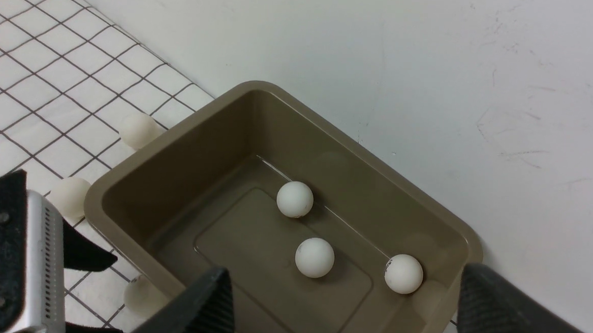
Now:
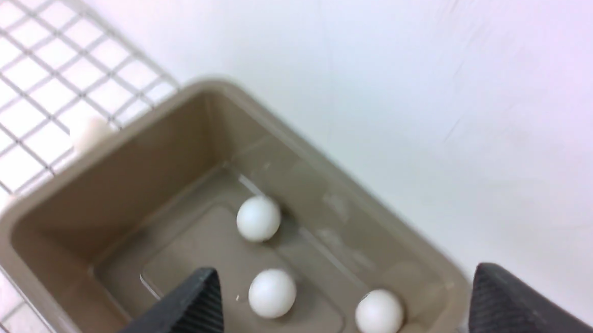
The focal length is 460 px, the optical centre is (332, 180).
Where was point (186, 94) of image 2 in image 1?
[234, 94]
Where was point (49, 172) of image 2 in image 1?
[97, 162]
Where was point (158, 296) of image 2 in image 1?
[213, 265]
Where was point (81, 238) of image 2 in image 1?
[146, 214]
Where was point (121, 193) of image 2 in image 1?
[179, 176]
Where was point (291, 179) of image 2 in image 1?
[318, 168]
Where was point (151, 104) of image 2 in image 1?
[185, 105]
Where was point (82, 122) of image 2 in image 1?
[124, 118]
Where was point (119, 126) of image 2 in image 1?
[157, 122]
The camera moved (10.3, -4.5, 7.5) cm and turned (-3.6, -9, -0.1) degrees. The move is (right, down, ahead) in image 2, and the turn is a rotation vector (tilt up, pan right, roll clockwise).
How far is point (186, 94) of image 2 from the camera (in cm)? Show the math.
In image 1: (234, 94)
Lens distortion: small
With the camera's turn undone = (234, 94) rotated by (3.6, 9, 0.1) degrees = (307, 66)
Parallax in x = 307 - 186 = 121 px
Pixels from centre = 307 - 332 = -25 px
Depth = (focal length * move right - pixels from centre * move ahead) / parallax = (460 * 10.3 - (-25) * 7.5) / 121 = (4738 - (-187.5)) / 121 = 4925.5 / 121 = 40.7 cm
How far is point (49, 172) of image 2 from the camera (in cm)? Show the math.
In image 1: (97, 162)
Lens distortion: small
With the camera's turn undone = (97, 162) rotated by (3.6, 9, 0.1) degrees = (181, 135)
Parallax in x = 181 - 49 = 132 px
Pixels from centre = 181 - 332 = -151 px
Depth = (focal length * move right - pixels from centre * move ahead) / parallax = (460 * 10.3 - (-151) * 7.5) / 132 = (4738 - (-1132.5)) / 132 = 5870.5 / 132 = 44.5 cm
